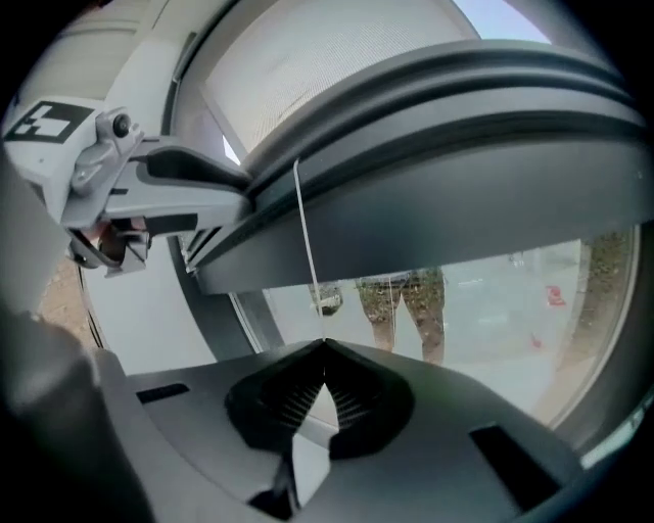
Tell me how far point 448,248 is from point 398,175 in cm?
5.2

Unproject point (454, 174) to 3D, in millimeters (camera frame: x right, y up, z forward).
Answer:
(68, 48, 62)

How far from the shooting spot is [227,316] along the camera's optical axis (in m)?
0.383

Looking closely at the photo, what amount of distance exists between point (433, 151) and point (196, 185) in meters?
0.143

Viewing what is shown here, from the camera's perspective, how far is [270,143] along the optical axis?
97 millimetres

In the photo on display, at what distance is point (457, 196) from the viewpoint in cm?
6.6

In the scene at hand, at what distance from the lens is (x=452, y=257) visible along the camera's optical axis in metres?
0.077

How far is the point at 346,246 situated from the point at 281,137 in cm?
9.4

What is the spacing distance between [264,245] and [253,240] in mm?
17

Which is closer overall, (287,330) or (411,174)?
(411,174)

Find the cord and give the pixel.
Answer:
[307, 246]

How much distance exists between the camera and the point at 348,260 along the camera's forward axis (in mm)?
111

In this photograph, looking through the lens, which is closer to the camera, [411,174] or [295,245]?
[411,174]

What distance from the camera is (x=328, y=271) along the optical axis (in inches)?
4.82

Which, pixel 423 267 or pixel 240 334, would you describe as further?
pixel 240 334

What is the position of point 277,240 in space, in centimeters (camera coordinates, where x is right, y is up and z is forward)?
(-4.7, 2.1, 14.1)

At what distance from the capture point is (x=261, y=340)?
1.464 feet

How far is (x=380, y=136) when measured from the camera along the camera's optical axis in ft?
0.209

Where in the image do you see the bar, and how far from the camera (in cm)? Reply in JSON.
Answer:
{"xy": [459, 205], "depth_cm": 6.7}
